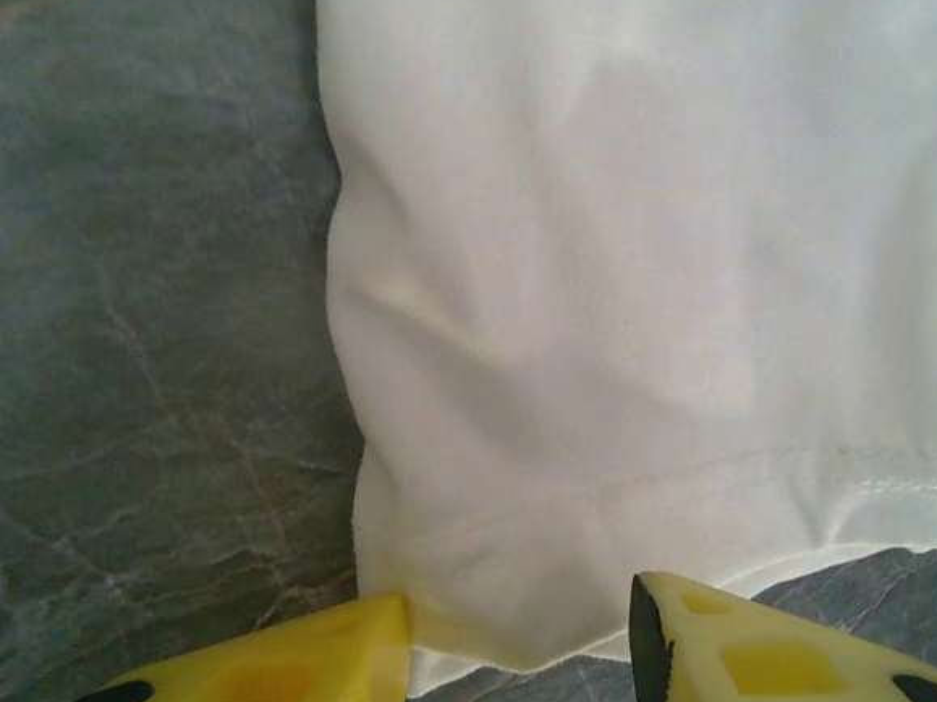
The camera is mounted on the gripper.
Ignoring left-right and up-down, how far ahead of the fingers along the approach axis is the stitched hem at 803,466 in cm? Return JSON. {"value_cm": 3.7}
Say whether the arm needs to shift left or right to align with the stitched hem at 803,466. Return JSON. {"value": "right"}
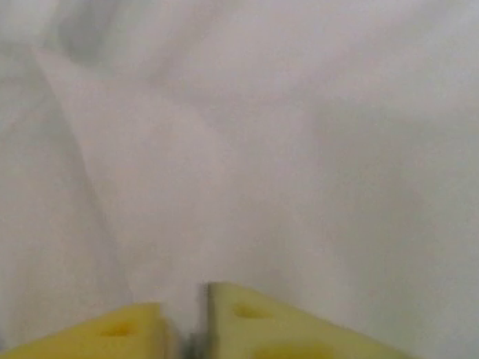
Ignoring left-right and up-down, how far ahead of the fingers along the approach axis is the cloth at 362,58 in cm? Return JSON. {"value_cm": 6.0}
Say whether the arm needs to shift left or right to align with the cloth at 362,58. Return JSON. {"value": "right"}
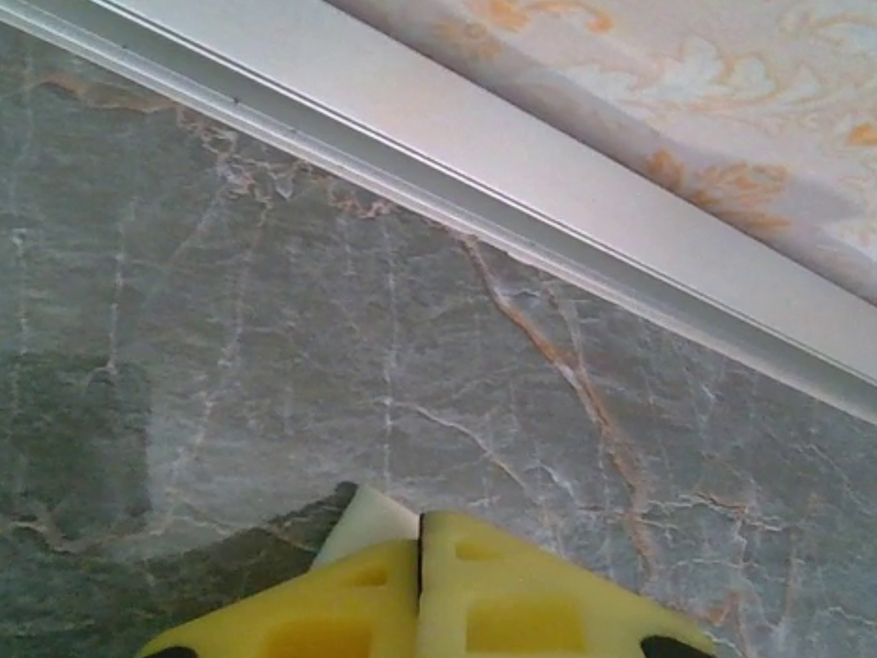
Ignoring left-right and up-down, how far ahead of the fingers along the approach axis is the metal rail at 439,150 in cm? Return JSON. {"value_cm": 6.4}
